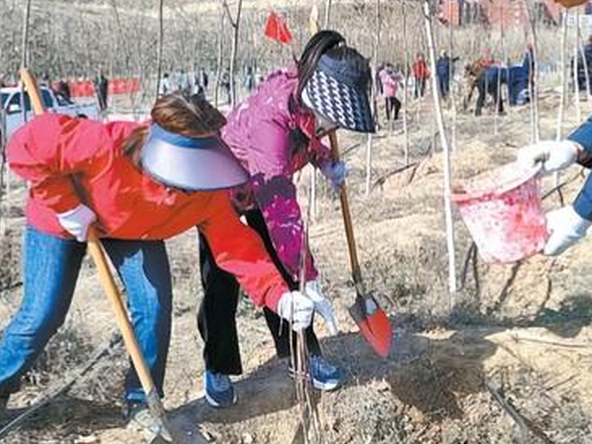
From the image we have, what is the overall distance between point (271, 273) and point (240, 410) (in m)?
0.73

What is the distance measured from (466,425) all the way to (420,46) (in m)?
12.6

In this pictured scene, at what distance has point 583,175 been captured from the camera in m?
6.42

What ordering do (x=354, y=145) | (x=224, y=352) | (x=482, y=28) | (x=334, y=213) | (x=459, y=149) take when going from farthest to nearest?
(x=482, y=28) → (x=354, y=145) → (x=459, y=149) → (x=334, y=213) → (x=224, y=352)

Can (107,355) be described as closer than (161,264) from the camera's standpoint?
No

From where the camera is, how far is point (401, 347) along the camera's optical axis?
3.19 metres

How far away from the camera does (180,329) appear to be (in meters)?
3.84

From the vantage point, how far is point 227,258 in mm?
2501

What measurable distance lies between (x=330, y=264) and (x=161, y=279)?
2382 mm

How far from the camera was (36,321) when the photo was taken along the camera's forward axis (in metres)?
2.46

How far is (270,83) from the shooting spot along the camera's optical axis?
2564mm

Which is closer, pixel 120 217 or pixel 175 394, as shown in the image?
pixel 120 217

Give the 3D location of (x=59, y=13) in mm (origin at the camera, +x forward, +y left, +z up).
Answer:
(33050, 11104, 9784)

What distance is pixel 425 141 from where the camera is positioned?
37.6 ft

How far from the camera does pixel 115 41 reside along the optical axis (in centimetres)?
2490

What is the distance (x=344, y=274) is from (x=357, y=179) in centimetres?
403

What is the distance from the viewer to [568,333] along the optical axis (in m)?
3.44

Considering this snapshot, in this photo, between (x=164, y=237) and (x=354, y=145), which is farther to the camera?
(x=354, y=145)

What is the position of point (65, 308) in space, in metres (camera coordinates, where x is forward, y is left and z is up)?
(2.48, 0.78, -0.29)

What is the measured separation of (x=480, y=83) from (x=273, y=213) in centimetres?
1251

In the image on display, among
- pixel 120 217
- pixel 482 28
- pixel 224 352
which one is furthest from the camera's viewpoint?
pixel 482 28

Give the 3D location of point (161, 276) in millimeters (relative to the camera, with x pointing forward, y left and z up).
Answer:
(2546, 473, -189)

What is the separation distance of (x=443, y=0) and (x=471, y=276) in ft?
14.3
